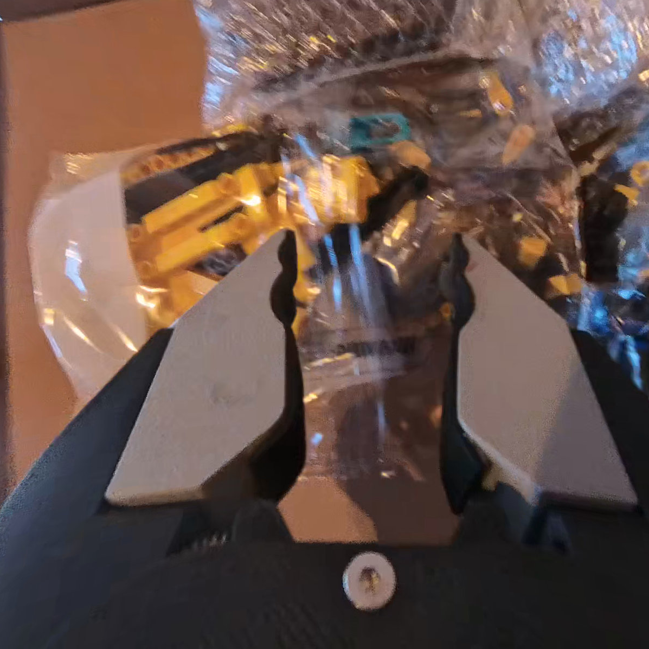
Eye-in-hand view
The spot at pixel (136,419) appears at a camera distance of 0.079 metres.
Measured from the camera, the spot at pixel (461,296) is 0.102 metres away.
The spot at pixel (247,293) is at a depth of 0.104 metres.
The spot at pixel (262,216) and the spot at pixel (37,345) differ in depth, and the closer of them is the spot at pixel (262,216).
